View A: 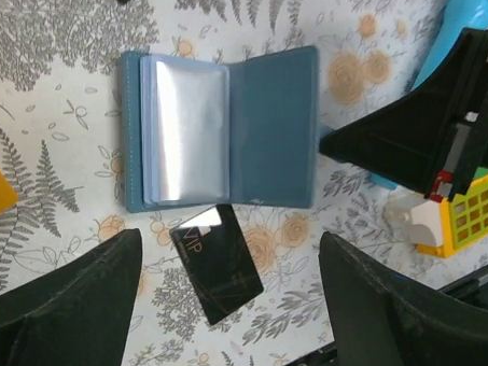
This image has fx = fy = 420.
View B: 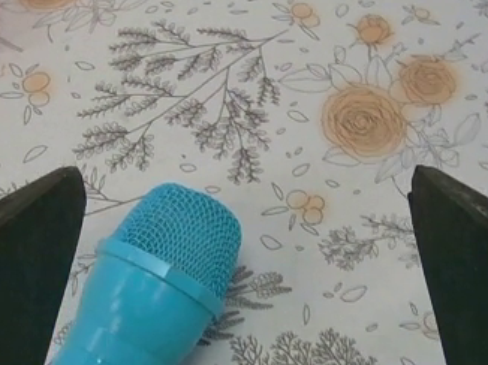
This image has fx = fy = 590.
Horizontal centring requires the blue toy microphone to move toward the right.
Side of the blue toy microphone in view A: right.
